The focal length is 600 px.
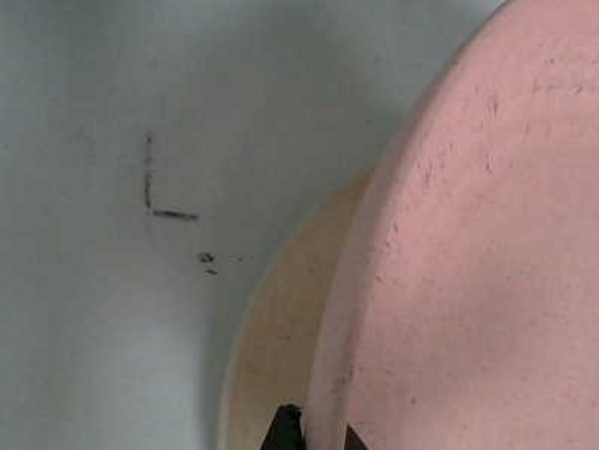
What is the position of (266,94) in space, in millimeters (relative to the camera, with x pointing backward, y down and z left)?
(-232, -49, 13)

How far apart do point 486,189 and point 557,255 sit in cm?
3.0

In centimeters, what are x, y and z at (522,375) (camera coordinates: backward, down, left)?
(-14.6, 3.6, -5.3)

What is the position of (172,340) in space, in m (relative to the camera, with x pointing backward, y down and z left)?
(-0.197, 0.039, 0.042)

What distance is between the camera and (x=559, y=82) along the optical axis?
6.36 inches

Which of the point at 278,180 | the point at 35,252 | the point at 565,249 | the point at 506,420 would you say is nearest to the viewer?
the point at 506,420

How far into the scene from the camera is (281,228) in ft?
0.731

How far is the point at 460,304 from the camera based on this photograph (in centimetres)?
13.8

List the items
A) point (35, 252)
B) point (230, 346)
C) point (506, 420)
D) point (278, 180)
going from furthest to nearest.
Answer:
point (278, 180) > point (230, 346) > point (35, 252) > point (506, 420)

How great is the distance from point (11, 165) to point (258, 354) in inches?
3.88

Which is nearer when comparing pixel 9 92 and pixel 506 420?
pixel 506 420

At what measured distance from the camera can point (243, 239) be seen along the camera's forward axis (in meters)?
0.215

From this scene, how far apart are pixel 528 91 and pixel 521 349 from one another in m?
0.062

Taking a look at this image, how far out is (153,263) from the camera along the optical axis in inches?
7.84

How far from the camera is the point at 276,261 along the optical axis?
212 millimetres

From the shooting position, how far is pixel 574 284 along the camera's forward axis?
16.3 centimetres

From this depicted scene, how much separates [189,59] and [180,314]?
0.092 metres

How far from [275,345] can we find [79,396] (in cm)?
6.4

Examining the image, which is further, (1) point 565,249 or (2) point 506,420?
(1) point 565,249

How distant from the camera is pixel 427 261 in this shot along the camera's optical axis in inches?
5.26

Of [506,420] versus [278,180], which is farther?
[278,180]

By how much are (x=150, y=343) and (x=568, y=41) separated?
5.72 inches

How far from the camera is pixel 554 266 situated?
159mm
